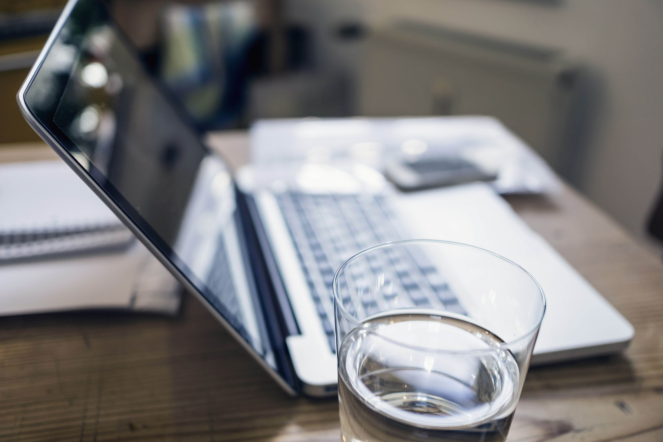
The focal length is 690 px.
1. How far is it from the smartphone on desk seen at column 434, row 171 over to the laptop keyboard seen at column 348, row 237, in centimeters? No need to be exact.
approximately 16 cm
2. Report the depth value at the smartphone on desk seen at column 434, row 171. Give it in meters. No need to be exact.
approximately 0.66 m
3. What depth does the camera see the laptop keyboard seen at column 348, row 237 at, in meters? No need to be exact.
approximately 0.53 m
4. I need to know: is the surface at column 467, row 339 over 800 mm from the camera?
no
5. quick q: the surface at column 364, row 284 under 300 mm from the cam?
no
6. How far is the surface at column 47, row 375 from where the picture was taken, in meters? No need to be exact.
approximately 0.42 m
